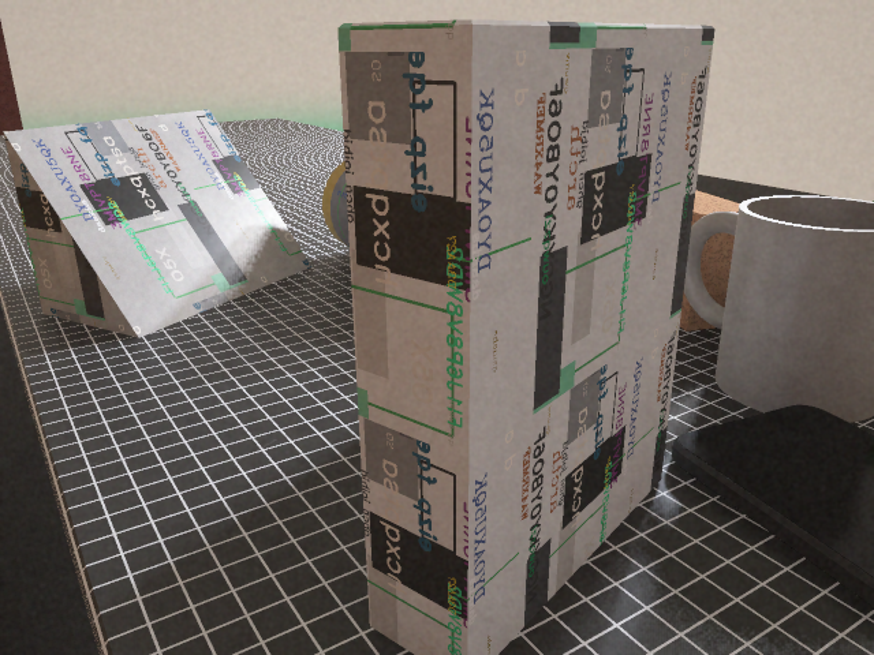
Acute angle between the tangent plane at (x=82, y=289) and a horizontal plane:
90 deg
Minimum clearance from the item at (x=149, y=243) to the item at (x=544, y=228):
23.5 centimetres
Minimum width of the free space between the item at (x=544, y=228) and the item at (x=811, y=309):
7.5 centimetres
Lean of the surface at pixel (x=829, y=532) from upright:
90 deg
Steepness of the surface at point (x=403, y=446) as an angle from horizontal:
90 deg
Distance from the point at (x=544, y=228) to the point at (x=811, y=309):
17.2 centimetres
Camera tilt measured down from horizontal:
21 deg
